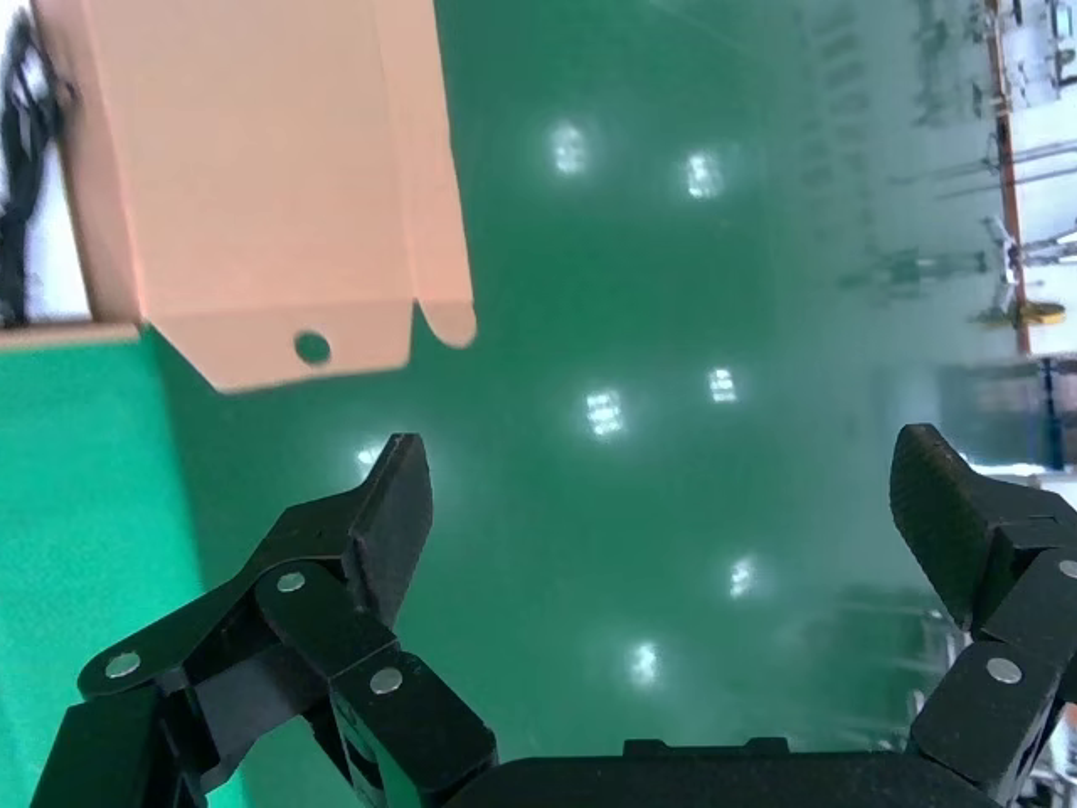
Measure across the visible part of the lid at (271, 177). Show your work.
Physical size ≈ 24.9 cm
Edges: (93, 202), (452, 153)
Size in the image = √((452 − 93)² + (202 − 153)²) = 362 px
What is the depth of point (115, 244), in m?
0.398
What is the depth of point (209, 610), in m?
0.098
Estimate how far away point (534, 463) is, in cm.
65.7
